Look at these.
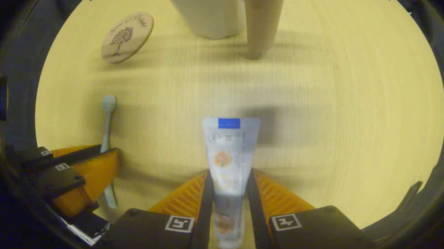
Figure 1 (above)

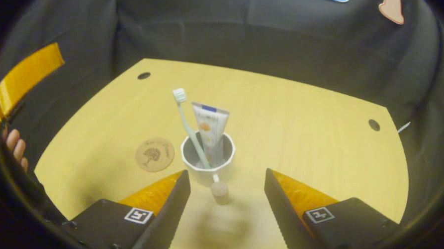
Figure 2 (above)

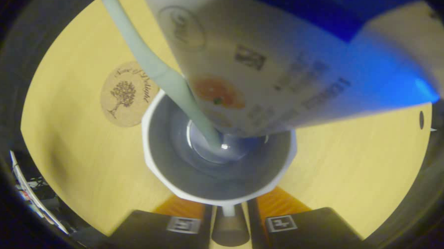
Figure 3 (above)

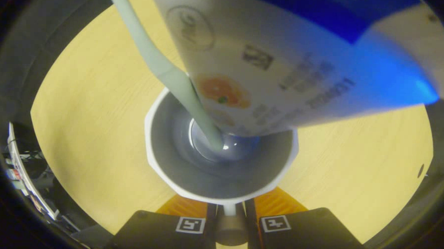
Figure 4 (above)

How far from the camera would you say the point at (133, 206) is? Its depth is about 20.3 cm.
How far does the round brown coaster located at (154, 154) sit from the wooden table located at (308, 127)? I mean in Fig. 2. Somewhere around 36.3 cm.
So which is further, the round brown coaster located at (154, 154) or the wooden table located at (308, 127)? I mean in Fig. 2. The wooden table is further away.
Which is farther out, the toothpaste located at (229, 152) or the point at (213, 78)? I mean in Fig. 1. It's the point at (213, 78).
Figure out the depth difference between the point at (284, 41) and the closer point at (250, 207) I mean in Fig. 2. 24.4 cm farther.
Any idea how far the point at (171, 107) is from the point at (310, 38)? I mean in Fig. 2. approx 53.7 cm
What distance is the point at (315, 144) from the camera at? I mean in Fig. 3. The depth is 18.9 cm.
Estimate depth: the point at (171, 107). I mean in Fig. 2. Around 40.9 cm.
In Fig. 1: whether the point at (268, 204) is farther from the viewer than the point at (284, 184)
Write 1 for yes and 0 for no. 0
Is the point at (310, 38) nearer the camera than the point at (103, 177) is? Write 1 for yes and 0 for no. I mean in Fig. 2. 0
